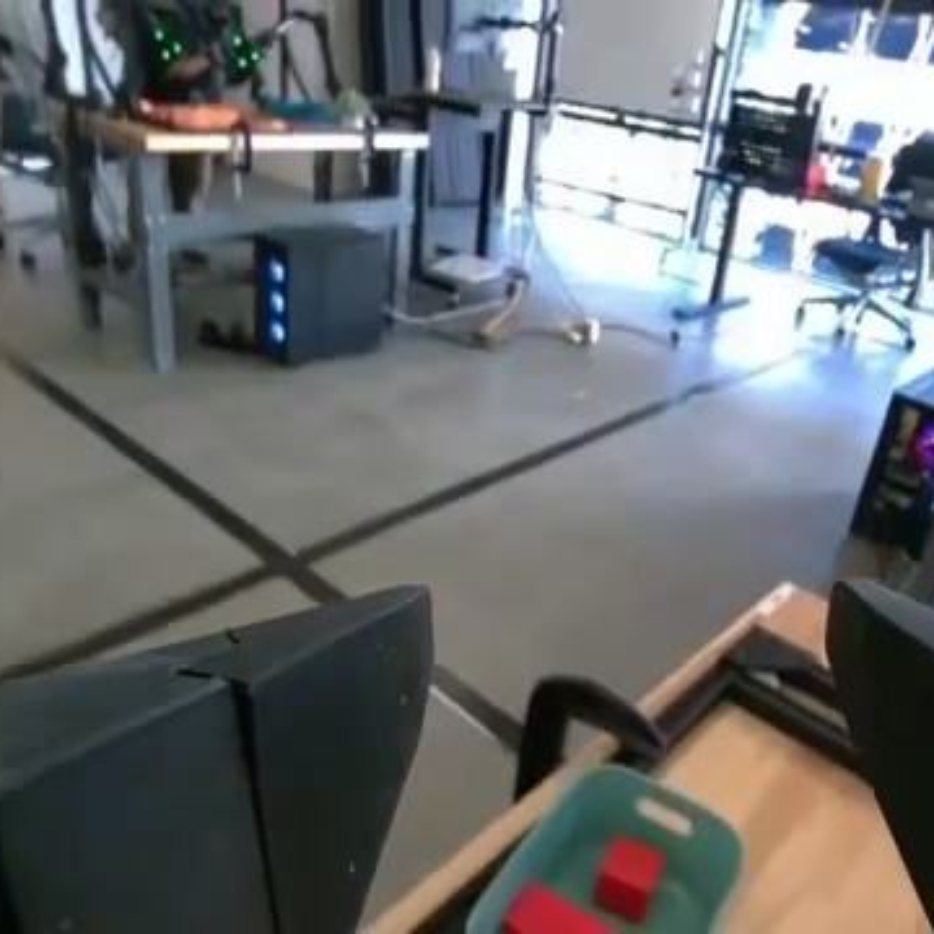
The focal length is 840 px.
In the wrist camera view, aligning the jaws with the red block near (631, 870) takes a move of 3 centimetres to the right and 32 centimetres down.
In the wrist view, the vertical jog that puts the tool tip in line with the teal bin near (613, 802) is 30 centimetres down.
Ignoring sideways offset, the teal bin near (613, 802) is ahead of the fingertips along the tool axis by 31 centimetres.
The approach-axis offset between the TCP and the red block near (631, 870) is 27 centimetres.
